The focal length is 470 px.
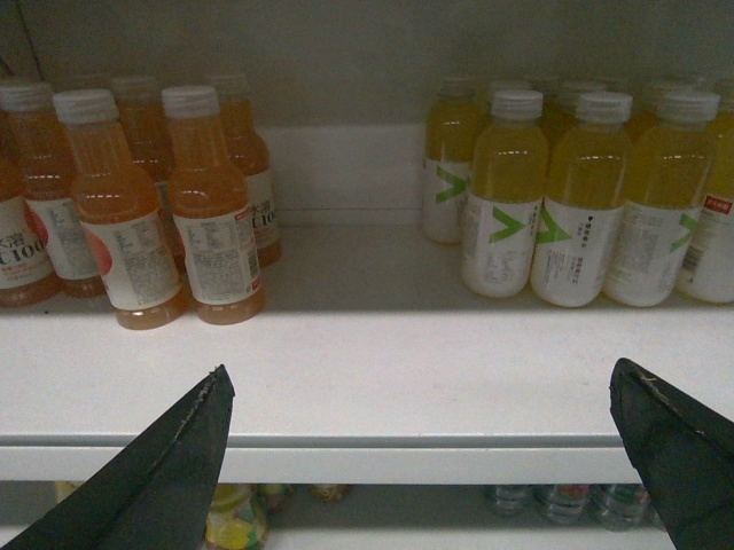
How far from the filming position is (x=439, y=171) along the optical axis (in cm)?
49.4

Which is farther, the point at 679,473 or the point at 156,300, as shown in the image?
the point at 156,300

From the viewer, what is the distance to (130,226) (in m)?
0.357

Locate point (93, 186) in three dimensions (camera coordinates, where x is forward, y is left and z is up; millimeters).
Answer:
(346, 217, 77)

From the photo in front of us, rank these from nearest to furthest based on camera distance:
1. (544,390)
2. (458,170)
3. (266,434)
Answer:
(266,434)
(544,390)
(458,170)

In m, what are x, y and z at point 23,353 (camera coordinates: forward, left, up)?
(0.378, 0.295, -0.055)

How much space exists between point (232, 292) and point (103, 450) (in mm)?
149

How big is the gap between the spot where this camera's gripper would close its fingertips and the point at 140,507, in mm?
56

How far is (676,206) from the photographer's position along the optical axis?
0.370 metres

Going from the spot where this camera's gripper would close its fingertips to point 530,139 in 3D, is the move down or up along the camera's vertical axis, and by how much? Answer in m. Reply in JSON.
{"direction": "up", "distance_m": 0.144}

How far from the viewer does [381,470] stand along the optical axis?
310 mm

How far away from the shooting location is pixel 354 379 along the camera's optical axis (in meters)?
0.352

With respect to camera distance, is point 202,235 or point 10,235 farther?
point 10,235

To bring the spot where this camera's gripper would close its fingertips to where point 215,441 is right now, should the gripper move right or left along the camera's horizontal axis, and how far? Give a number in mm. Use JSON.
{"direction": "left", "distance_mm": 41}

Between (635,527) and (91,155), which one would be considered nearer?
(91,155)

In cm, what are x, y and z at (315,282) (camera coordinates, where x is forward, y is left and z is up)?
(47.3, 6.5, 0.5)

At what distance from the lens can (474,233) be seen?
42.0 centimetres

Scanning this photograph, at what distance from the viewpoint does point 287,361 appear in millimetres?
369

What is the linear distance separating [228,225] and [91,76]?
0.302m

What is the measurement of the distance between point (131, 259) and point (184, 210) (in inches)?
2.39

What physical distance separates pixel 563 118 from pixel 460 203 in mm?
140

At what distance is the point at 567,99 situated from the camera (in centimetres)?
40.8

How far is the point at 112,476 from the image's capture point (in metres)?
0.069

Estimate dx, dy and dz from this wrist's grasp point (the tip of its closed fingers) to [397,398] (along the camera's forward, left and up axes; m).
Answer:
(0.234, -0.004, -0.058)

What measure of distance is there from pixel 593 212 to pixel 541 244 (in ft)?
0.173

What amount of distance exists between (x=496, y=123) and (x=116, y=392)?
365mm

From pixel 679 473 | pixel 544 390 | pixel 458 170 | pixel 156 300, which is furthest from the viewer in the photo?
pixel 458 170
